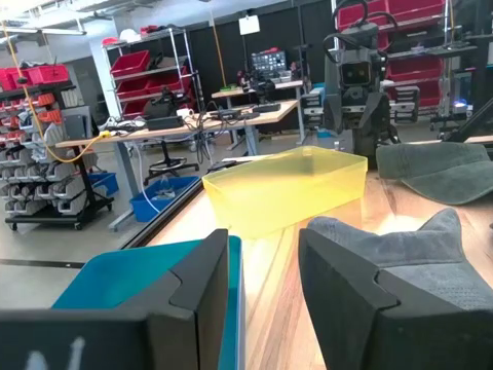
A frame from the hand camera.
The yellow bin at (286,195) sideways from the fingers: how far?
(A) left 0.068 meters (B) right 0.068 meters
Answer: B
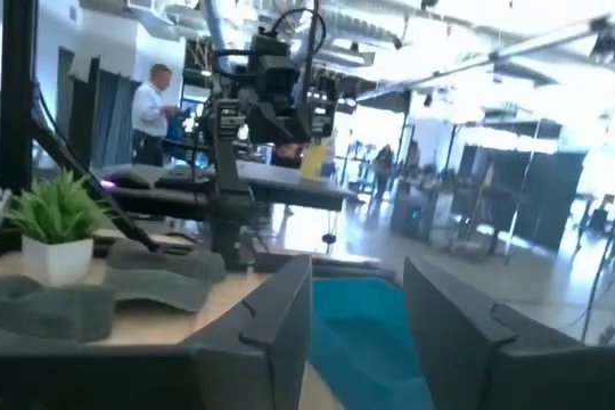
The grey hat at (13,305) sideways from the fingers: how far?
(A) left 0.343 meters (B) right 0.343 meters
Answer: A
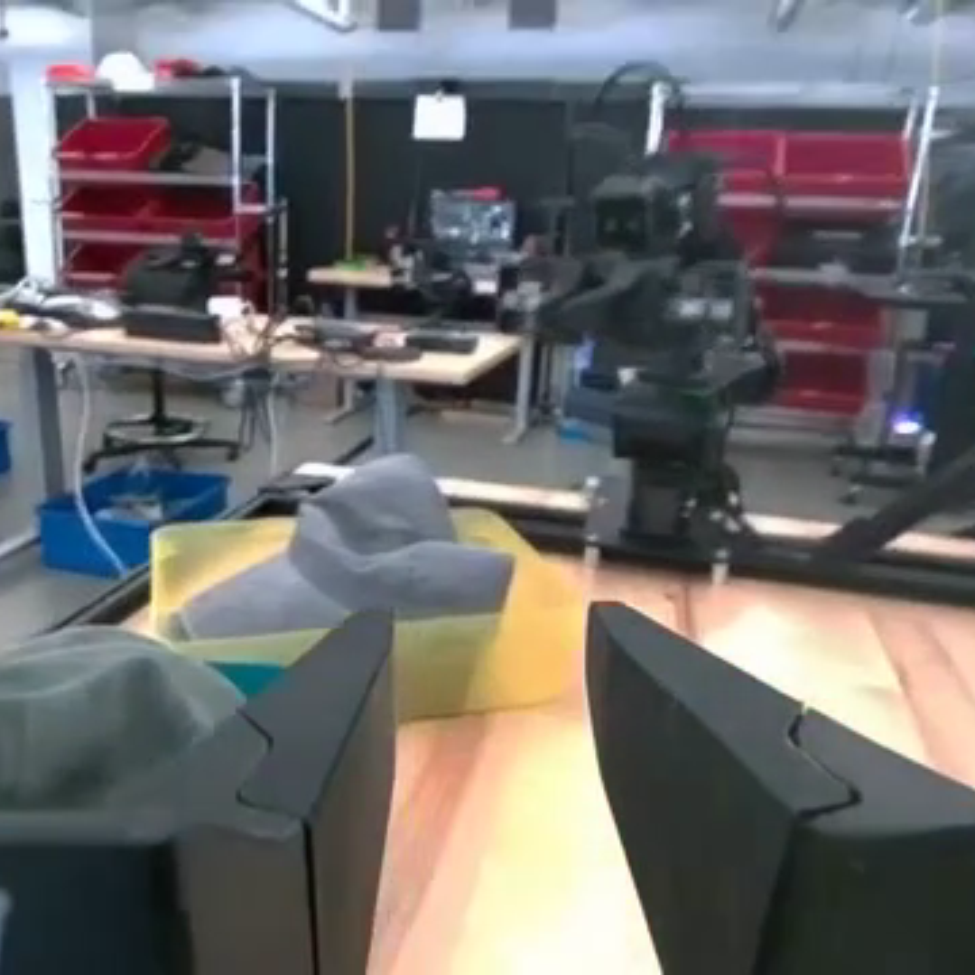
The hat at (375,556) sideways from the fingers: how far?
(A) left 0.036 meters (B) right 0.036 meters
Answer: A
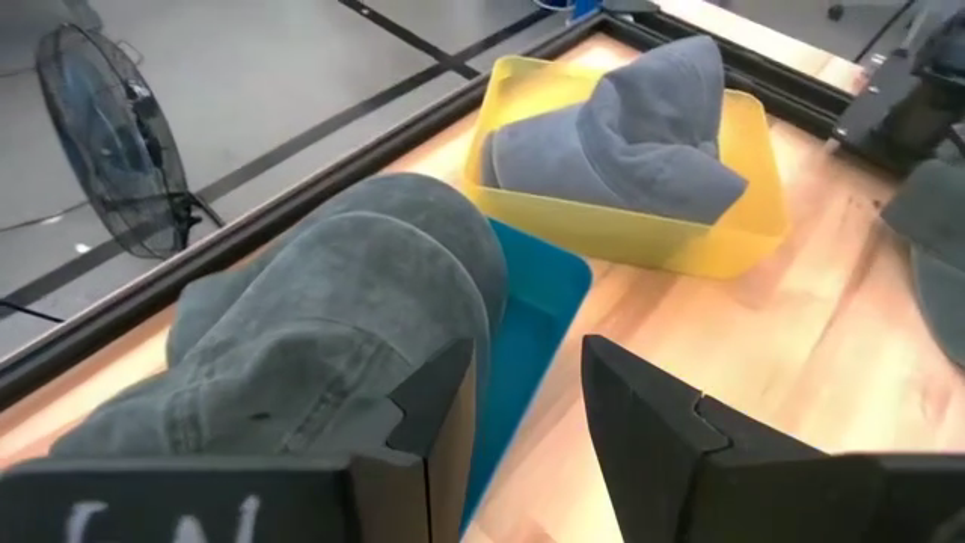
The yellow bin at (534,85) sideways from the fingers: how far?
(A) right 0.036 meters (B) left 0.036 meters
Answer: A
